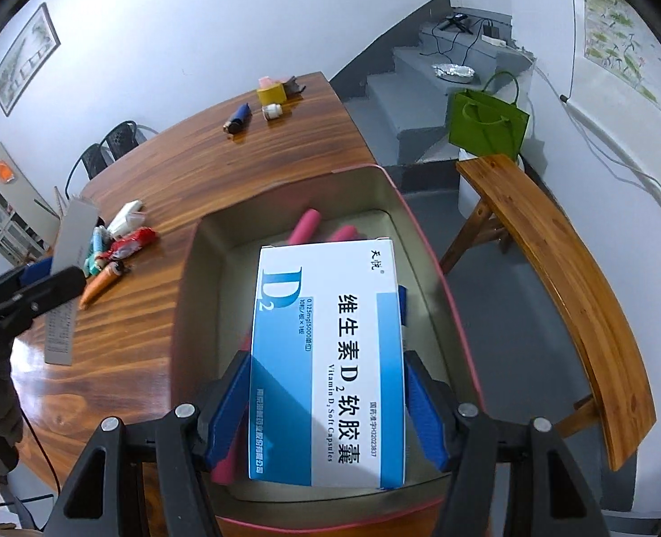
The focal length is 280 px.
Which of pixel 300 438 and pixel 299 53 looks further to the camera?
pixel 299 53

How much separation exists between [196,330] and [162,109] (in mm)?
2232

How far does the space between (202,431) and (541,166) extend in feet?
4.573

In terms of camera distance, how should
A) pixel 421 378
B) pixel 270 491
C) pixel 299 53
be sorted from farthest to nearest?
pixel 299 53 → pixel 270 491 → pixel 421 378

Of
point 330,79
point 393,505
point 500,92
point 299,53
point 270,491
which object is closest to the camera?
point 393,505

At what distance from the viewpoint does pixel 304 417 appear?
9.9 centimetres

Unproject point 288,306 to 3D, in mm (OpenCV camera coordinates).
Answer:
(-18, 17, 121)

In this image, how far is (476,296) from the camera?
0.979m

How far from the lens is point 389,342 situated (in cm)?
10.8

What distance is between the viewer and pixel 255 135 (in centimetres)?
45.5

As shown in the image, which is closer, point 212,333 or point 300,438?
point 300,438

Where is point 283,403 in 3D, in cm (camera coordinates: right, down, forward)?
(-1.9, 5.5, 10.2)

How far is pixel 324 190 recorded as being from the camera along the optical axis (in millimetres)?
244

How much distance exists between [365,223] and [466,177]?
2.192ft

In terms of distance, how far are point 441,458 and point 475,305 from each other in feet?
3.437

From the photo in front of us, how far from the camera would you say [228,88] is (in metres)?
1.570

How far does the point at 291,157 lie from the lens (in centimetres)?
37.3

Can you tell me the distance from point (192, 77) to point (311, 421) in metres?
2.197

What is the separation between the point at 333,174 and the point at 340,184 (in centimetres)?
1.3

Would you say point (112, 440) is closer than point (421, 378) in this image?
Yes

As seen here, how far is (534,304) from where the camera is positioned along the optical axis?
0.896 metres

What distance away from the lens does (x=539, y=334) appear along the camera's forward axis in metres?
0.827

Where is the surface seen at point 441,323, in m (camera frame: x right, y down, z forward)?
(0.074, 0.036, 0.171)
